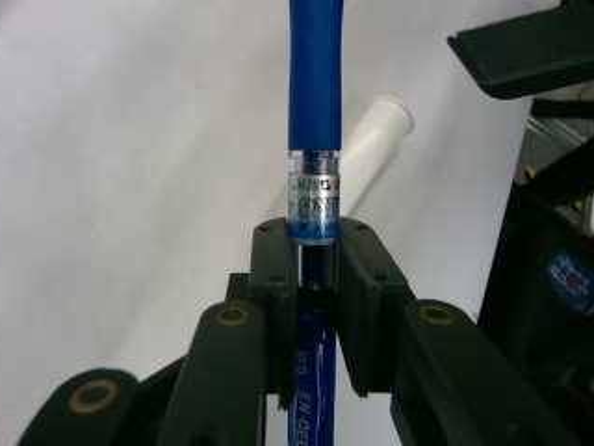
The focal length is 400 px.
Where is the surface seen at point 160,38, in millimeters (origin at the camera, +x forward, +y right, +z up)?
(195, -68, 91)

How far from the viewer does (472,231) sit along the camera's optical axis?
0.233 metres

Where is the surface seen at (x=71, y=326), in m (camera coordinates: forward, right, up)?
(0.152, -0.088, -0.040)

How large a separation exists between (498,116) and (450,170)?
0.202ft

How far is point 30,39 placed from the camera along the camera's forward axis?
6.80 inches

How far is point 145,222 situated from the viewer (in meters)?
0.171

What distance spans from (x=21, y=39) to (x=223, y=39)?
0.304 feet

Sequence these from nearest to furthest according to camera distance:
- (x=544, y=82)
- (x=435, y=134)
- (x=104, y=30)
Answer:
(x=544, y=82) < (x=104, y=30) < (x=435, y=134)

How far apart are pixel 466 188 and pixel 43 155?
0.719 feet

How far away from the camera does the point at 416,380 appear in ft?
0.224

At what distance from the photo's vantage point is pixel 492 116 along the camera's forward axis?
0.864 feet

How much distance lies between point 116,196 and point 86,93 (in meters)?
0.050

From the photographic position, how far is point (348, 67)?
0.760ft

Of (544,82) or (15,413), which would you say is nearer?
(544,82)

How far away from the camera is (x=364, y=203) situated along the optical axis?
213 mm

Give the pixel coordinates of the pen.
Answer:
(314,91)

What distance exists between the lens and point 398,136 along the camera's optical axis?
0.205 metres

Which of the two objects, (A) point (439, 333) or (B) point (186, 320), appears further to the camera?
(B) point (186, 320)
